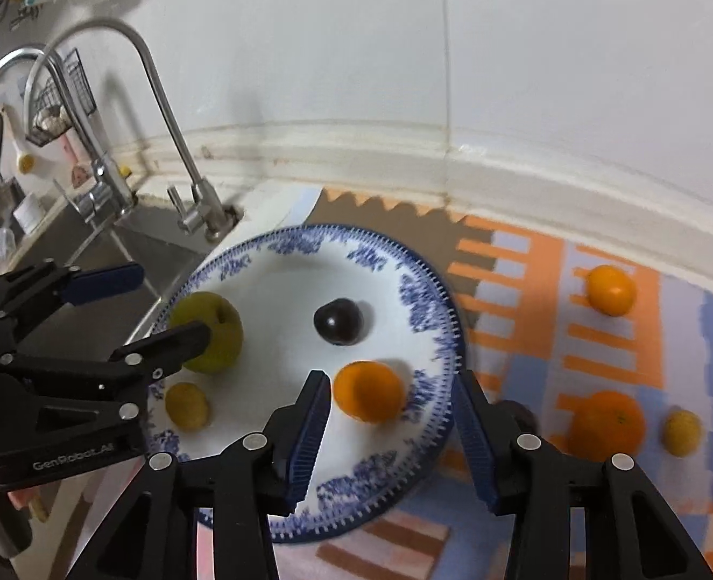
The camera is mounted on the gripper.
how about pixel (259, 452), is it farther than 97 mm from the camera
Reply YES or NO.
NO
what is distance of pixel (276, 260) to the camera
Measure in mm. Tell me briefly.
From where the picture was taken, pixel (276, 260) is about 245 mm away.
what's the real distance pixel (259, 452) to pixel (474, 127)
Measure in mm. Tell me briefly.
The distance of pixel (259, 452) from pixel (474, 127) is about 252 mm.
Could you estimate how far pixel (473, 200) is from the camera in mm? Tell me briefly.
Measured from the camera, pixel (473, 200) is 258 mm away.
